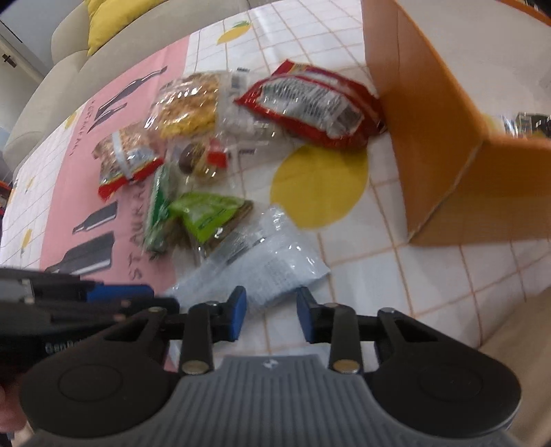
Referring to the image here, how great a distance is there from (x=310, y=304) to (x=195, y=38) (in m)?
0.499

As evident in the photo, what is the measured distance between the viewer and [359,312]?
0.522 feet

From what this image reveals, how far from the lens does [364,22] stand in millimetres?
168

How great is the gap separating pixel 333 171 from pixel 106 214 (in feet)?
0.829

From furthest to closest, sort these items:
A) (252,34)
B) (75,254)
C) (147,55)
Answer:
(147,55)
(252,34)
(75,254)

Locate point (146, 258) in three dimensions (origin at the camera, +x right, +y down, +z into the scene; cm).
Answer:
(-11.7, 2.4, 21.9)

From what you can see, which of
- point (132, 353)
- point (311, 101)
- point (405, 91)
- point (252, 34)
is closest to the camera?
point (132, 353)

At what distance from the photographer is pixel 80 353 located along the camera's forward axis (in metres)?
0.050

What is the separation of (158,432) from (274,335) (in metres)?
0.141

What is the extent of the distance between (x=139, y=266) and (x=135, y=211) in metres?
0.062

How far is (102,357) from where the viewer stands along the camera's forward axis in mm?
52

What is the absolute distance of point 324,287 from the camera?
171mm

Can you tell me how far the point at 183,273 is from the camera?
20.3 centimetres

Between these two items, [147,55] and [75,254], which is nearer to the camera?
[75,254]

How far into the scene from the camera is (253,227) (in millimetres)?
185

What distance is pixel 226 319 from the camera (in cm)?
9.2

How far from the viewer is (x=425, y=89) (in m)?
0.088

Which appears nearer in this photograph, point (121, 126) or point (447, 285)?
point (447, 285)

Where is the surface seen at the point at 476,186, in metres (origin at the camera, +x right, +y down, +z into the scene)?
(0.082, -0.019, 0.079)

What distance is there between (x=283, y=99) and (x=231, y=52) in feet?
0.661

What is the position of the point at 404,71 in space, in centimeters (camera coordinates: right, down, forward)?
(7.4, -9.1, 11.0)

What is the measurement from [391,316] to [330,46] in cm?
31.3

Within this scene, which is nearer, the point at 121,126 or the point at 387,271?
the point at 387,271
